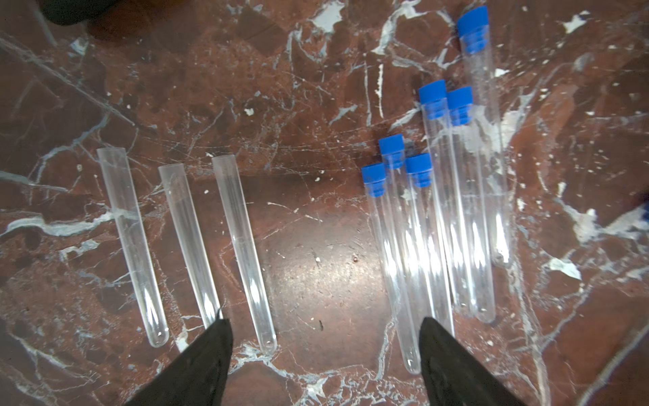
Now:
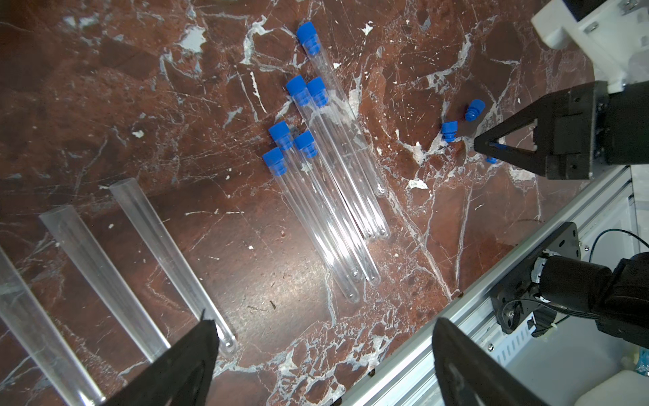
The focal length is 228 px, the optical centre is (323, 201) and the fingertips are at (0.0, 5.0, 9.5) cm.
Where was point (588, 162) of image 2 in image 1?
out of view
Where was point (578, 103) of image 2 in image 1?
out of view
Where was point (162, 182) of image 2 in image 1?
[256, 165]
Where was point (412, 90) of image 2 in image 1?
[618, 130]
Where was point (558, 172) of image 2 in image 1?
out of view
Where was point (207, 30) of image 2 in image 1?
[346, 7]
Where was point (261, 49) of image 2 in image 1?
[402, 37]
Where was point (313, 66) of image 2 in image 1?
[465, 68]
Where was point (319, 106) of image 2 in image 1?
[455, 123]
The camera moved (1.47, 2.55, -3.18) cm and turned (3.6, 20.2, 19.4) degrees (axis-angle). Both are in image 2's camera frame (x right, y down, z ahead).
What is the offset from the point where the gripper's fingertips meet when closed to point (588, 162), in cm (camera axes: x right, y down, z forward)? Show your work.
Match in image 1: out of view, so can't triangulate
Depth by eye ≈ 17.2 cm
Right of the camera ≈ 20.1 cm
Down from the camera ≈ -2.8 cm
Offset = (right, down, depth) − fingertips = (20.1, -2.8, 17.2) − (0.0, 5.0, 9.5) = (20.1, -7.8, 7.7) cm
Between the fingers? no
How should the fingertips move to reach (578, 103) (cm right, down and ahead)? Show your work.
Match in image 1: out of view, so can't triangulate
Depth by eye ≈ 17.5 cm
Right of the camera ≈ 19.7 cm
Down from the camera ≈ -7.1 cm
Offset = (right, down, depth) − fingertips = (19.7, -7.1, 17.5) − (0.0, 5.0, 9.5) = (19.7, -12.1, 8.0) cm
Between the fingers? no
